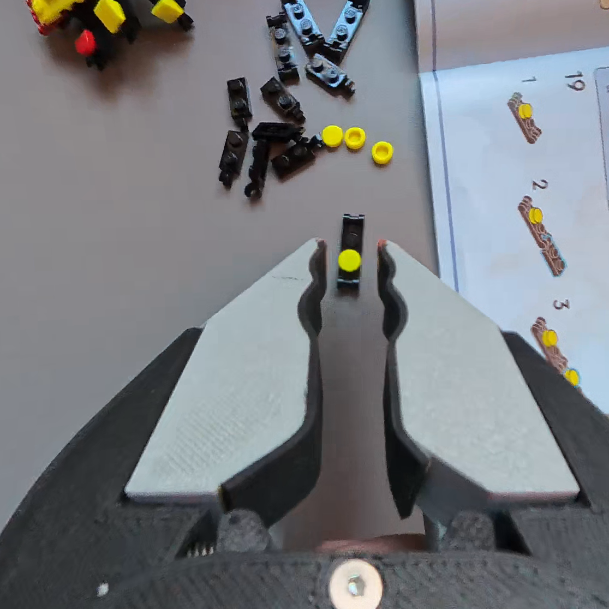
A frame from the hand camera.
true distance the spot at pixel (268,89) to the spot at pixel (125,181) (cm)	6.9
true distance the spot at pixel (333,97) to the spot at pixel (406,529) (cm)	16.3
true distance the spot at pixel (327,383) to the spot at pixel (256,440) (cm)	9.1
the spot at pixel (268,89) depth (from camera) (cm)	17.3
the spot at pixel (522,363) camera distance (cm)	8.3
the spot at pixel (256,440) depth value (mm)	73
